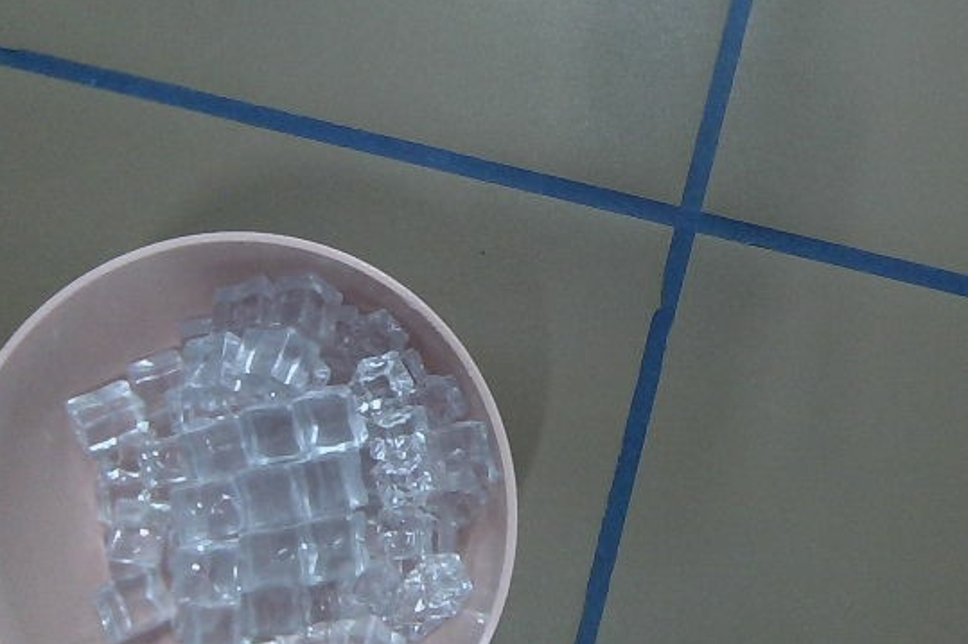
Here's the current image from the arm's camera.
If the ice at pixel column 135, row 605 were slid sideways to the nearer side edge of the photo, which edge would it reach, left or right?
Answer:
left
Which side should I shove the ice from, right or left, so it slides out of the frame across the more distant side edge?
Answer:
left
